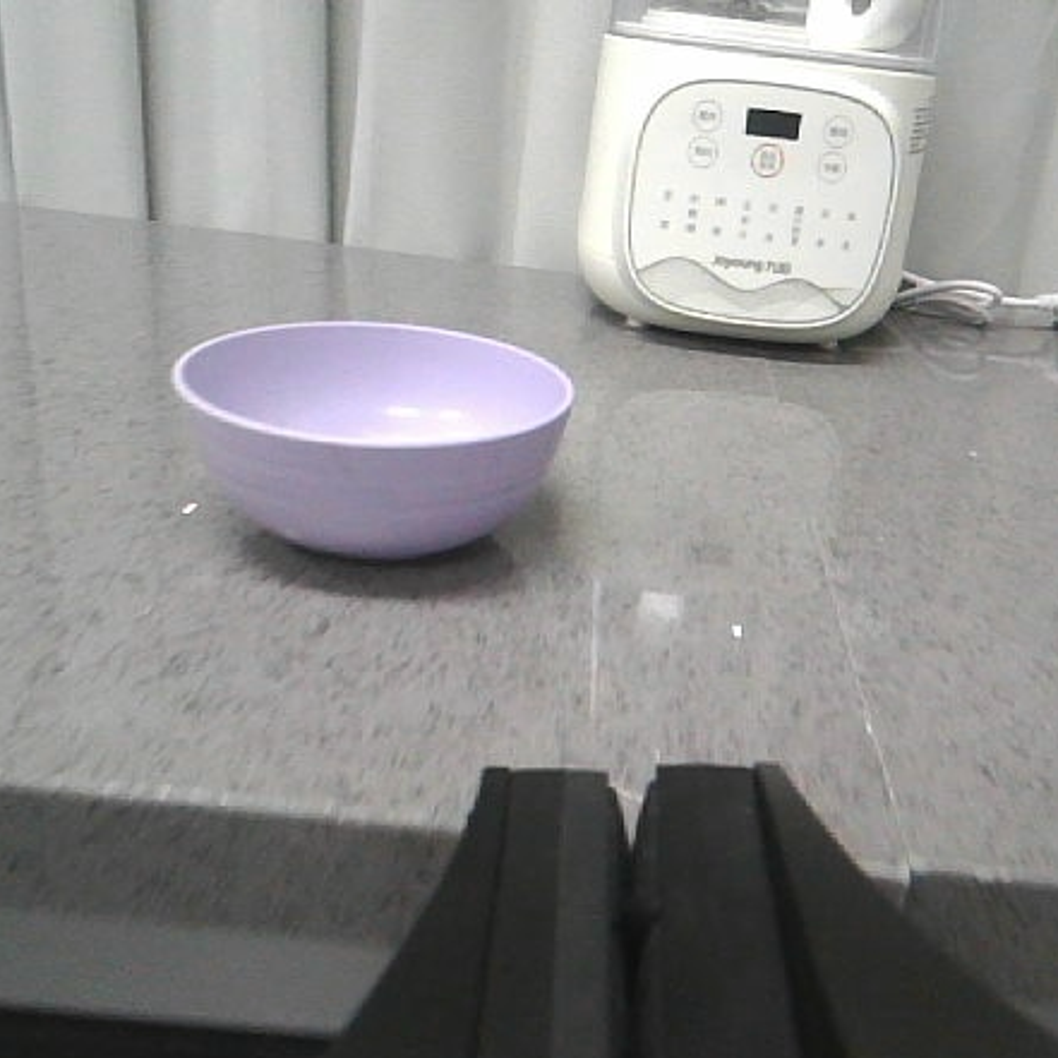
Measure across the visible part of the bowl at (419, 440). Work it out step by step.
Actual span ≈ 11.4 cm
Edges: (197, 440), (557, 440)
Span in the image = 557 - 197 = 360 px
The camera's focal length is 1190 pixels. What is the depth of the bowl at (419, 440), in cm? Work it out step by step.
Depth = focal length * actual span / span in the image = 1190 * 11.4 / 360 = 37.7 cm
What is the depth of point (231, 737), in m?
0.314
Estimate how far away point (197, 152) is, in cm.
87.2
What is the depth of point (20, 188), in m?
0.873
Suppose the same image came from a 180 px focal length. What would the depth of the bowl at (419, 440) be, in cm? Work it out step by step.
Depth = focal length * actual span / span in the image = 180 * 11.4 / 360 = 5.7 cm
